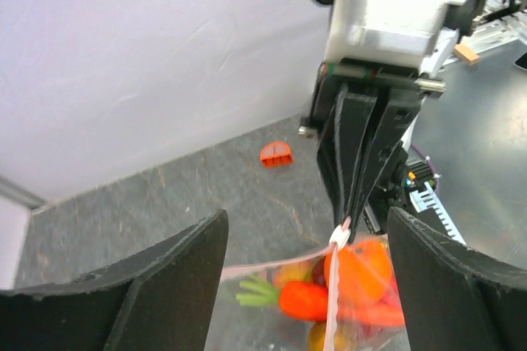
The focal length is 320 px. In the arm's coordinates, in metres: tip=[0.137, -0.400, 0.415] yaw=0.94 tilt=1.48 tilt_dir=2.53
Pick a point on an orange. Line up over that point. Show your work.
Orange: pixel (364, 262)
Where the gripper would land: (351, 308)
Gap right in the image: about 0.018 m
Gap up in the image: about 0.039 m
Image right, in the arm's axes = (cos(yaw), sin(yaw)) = (cos(0.94), sin(0.94)) = (0.590, 0.808)
Image up, in the arm's axes = (-sin(yaw), cos(yaw)) = (-0.808, 0.590)
Move = gap right * image right + gap up * image up = 0.018 * (0.590, 0.808) + 0.039 * (-0.808, 0.590) = (-0.021, 0.038) m
New position = tip + move = (0.137, -0.400) + (-0.021, 0.038) = (0.116, -0.362) m
Length of the move = sqrt((-0.021)^2 + 0.038^2) = 0.043 m
Lined up before the move (within 0.02 m)? 0.043 >= 0.02, so no
